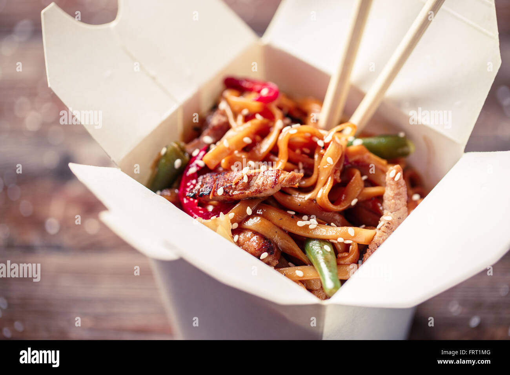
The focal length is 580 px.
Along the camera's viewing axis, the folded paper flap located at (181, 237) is 0.191 meters out.
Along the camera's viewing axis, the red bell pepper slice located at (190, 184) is 0.235 meters out.
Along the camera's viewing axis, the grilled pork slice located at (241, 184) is 0.217 meters out.
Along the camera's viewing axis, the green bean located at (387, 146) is 0.250 meters out.
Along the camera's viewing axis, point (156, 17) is 0.254 meters out.
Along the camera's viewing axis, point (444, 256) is 0.190 meters out.
